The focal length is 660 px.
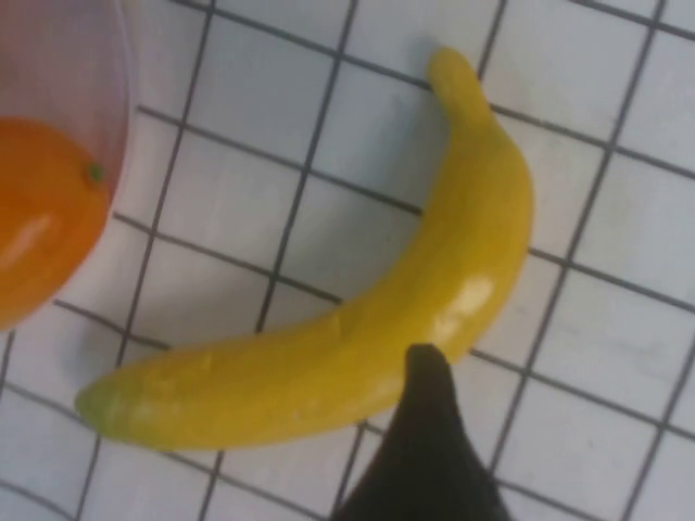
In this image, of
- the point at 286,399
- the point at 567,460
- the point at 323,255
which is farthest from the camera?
the point at 323,255

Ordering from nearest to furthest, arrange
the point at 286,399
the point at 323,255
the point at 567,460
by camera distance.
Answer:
the point at 567,460 < the point at 286,399 < the point at 323,255

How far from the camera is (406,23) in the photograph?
0.247m

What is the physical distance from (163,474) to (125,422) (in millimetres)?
46

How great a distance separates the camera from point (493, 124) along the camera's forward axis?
0.234 meters

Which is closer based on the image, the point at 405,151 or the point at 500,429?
the point at 500,429

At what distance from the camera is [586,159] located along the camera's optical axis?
0.238m

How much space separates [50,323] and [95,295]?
2.5 cm

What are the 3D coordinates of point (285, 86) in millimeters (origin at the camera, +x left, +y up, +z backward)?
(23, 73, -257)

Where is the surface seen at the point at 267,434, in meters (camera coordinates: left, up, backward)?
(0.028, -0.057, -0.237)

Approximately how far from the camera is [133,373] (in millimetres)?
252

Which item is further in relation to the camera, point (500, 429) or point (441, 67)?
point (441, 67)

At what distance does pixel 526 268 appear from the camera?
0.247 meters

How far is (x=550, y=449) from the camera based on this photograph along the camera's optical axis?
6.5 cm

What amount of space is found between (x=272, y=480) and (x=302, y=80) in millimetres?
162

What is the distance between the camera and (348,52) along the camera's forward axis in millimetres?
254

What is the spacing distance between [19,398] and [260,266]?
125 mm

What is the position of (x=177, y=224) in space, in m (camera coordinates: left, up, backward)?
(0.069, 0.021, -0.271)

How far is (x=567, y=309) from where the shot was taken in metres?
0.243

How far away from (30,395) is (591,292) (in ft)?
0.773

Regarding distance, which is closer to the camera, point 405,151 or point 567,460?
point 567,460

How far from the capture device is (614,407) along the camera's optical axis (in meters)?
0.242

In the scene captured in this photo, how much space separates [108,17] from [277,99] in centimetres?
7.6
